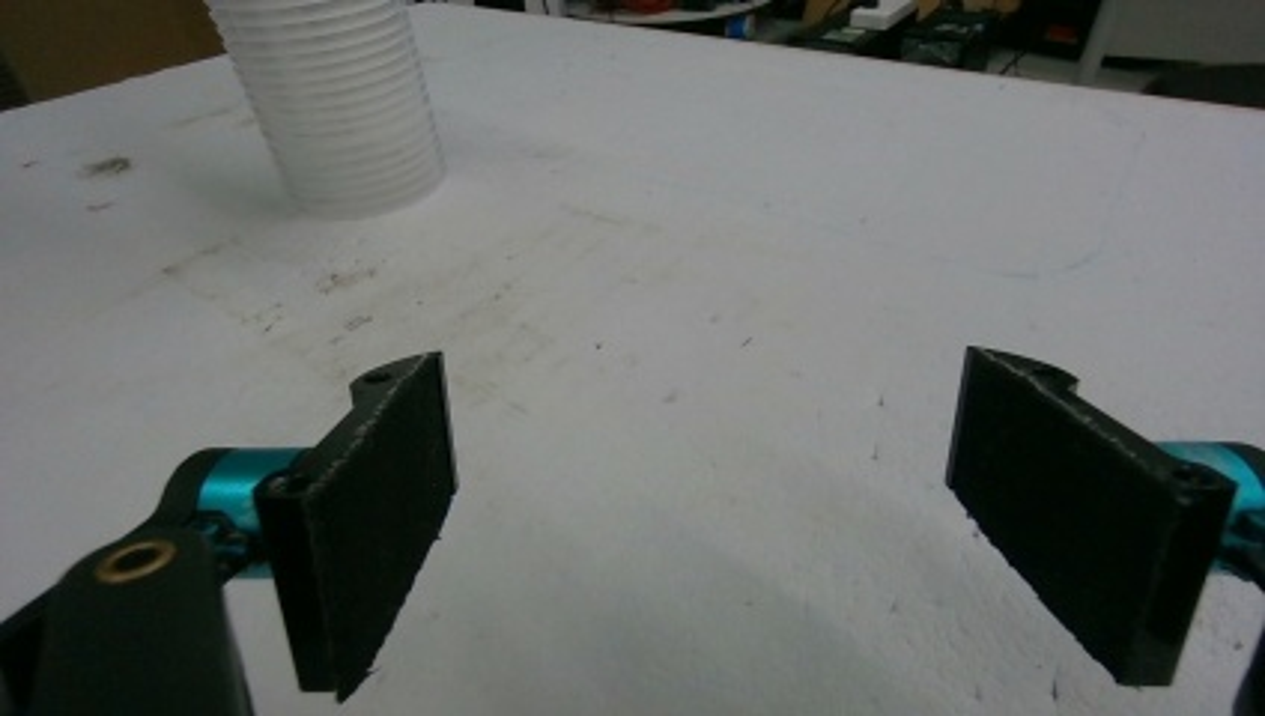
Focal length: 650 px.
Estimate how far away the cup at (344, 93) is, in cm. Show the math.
Actual span ≈ 6.6 cm
Opposite edges: (257, 116), (422, 74)
Span in the image = √((422 - 257)² + (116 - 74)²) = 170 px
Distance = focal length · actual span / span in the image = 650 · 6.6 / 170 = 25.2 cm
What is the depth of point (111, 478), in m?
0.167
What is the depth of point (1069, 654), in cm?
11.6
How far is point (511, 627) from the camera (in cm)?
12.9
